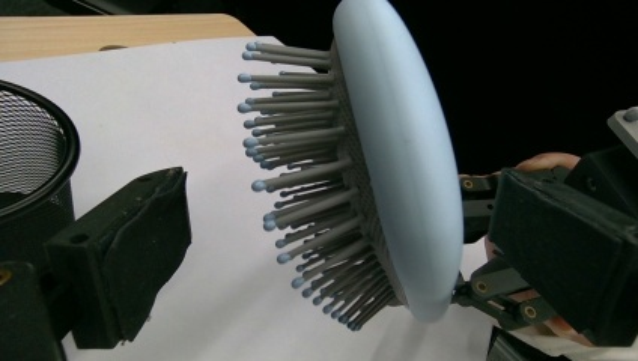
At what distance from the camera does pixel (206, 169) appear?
30.9 cm

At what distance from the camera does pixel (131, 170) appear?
27.3 cm

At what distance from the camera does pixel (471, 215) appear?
17.4 cm

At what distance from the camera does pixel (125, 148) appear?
28.4 cm

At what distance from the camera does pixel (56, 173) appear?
14.4 cm

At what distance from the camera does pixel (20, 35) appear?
33.5 cm

